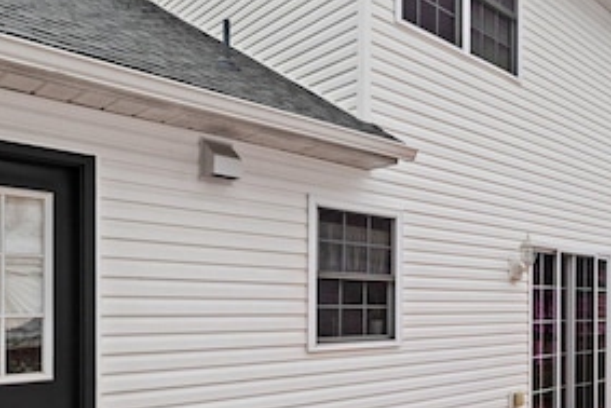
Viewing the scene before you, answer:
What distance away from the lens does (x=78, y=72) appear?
3.32 m

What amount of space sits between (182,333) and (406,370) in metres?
1.97

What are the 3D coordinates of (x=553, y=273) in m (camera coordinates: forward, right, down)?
(6.16, 2.74, 0.74)

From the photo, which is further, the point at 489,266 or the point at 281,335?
the point at 489,266

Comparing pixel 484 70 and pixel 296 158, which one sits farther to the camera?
pixel 484 70

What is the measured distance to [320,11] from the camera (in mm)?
5311

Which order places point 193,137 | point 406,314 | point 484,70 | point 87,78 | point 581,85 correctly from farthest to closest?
point 581,85 > point 484,70 > point 406,314 > point 193,137 > point 87,78

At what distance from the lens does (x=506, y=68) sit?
6.10 meters

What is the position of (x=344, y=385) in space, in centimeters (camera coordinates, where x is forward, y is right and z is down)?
(439, 30, 137)

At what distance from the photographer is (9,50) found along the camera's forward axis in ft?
10.3

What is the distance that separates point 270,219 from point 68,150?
125 centimetres

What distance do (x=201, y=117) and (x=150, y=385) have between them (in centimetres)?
158

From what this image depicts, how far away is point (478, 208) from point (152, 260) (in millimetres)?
3093

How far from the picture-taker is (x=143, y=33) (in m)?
4.67

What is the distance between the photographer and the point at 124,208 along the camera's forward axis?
367cm

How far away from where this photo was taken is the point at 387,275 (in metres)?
4.79

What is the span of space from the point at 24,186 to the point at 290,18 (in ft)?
9.85

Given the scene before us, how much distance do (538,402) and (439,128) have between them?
10.1 ft

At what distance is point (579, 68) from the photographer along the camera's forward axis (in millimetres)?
6973

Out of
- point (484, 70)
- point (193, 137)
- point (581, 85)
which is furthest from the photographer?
point (581, 85)

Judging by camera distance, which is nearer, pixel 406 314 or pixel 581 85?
pixel 406 314

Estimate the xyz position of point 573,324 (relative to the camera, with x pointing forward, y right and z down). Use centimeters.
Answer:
(622, 304, 135)

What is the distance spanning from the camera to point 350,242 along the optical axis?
4.64 meters
